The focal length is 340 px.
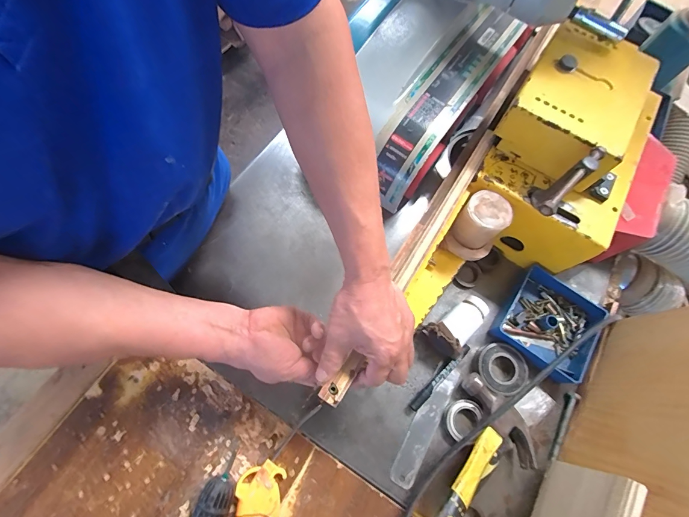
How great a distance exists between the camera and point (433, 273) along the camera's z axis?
1.736 feet

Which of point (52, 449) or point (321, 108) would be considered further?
point (52, 449)

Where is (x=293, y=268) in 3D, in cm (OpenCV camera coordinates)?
(-8.6, 1.7, 56.6)

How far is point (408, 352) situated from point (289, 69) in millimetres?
305

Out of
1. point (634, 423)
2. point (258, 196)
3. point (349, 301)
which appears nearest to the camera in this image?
point (349, 301)

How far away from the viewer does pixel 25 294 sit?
0.27m

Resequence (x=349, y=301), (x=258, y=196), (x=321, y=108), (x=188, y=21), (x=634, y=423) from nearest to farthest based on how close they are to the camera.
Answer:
(x=188, y=21), (x=321, y=108), (x=349, y=301), (x=634, y=423), (x=258, y=196)

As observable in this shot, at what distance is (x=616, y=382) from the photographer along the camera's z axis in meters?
0.49

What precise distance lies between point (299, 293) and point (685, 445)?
19.58 inches

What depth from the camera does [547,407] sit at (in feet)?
1.72

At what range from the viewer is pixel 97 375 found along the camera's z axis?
1.622 ft

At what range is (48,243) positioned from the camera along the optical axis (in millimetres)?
287

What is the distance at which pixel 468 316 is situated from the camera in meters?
0.53

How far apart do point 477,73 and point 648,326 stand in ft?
1.53

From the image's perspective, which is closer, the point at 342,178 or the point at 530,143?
the point at 342,178

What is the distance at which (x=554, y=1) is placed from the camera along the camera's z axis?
466mm

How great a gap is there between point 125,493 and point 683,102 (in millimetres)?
1421

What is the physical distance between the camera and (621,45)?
0.49m

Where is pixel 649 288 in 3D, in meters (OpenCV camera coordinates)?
(0.582, 0.058, 0.647)

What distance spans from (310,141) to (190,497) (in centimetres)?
47.7

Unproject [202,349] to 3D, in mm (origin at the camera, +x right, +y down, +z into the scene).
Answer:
(-150, 95, 357)

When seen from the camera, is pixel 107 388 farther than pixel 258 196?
No

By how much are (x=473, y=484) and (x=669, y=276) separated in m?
0.58
